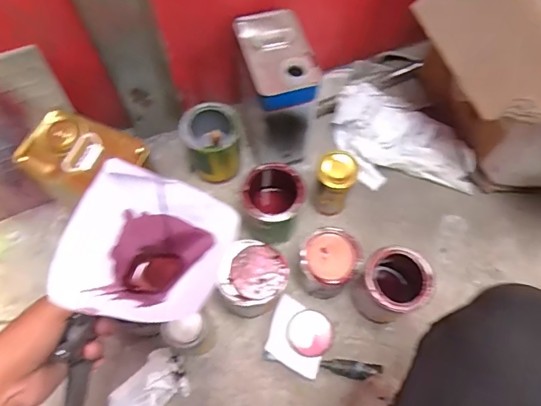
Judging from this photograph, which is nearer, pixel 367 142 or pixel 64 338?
pixel 64 338

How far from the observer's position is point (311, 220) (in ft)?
2.676

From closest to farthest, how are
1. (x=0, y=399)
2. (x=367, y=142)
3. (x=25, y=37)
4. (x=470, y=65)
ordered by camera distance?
(x=0, y=399) < (x=470, y=65) < (x=367, y=142) < (x=25, y=37)

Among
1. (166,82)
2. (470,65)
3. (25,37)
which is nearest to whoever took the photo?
(470,65)

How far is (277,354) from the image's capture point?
70.6 centimetres

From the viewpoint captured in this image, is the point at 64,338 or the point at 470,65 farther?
the point at 470,65

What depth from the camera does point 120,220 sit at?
12.45 inches

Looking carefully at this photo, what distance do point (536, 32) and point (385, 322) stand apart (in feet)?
1.671

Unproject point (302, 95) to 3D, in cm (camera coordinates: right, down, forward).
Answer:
(5.2, -17.4, 68.1)

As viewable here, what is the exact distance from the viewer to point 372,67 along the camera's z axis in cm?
91.6

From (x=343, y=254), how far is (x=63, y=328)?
17.59 inches

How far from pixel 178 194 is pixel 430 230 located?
637mm

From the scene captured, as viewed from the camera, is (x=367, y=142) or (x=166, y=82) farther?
(x=367, y=142)

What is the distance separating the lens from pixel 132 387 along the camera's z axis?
69.5cm

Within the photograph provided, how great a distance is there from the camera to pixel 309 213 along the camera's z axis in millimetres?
815

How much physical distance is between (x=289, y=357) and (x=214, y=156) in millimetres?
368

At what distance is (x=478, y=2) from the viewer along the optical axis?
651mm

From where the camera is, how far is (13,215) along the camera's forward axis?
802 mm

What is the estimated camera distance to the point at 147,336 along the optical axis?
29.19 inches

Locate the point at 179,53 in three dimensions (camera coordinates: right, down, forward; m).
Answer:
(-0.156, -0.255, 0.712)

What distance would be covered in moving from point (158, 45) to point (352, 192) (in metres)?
0.448

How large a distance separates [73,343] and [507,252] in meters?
0.758

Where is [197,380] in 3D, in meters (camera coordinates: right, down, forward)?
(-0.123, 0.301, 0.709)
